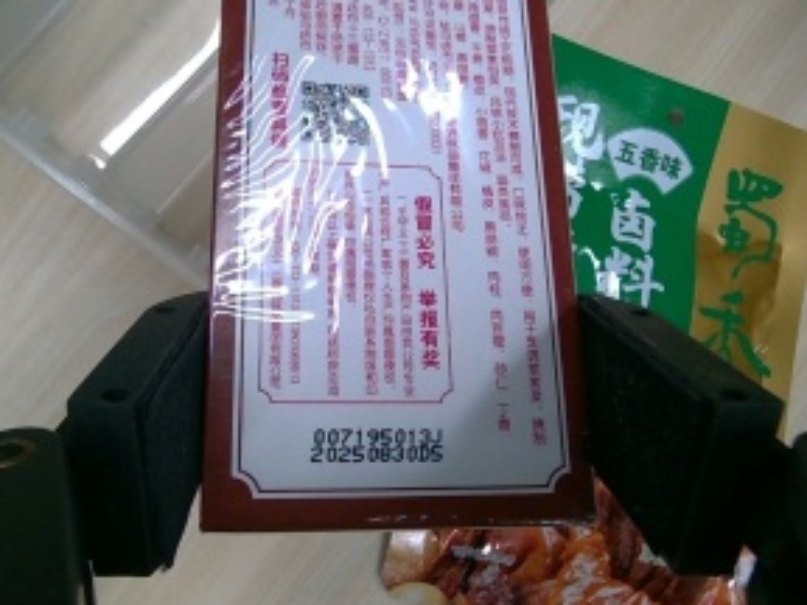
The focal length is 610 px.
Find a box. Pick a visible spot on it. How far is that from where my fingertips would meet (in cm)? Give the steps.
Where the fingertips would meet: at (410, 370), depth ≈ 11.2 cm
Box: at (402, 278), depth ≈ 8.8 cm
Ahead = object depth - fingertip depth = 8.8 - 11.2 = -2.4 cm
Right of the fingertips ≈ -0.4 cm
Down from the fingertips ≈ -1.5 cm
Distance = √(ahead² + right² + down²) = √((-2.4)² + (-0.4)² + (-1.5)²) = 2.9 cm
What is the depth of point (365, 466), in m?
0.081
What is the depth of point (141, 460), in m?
0.068
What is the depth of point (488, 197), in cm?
9.2
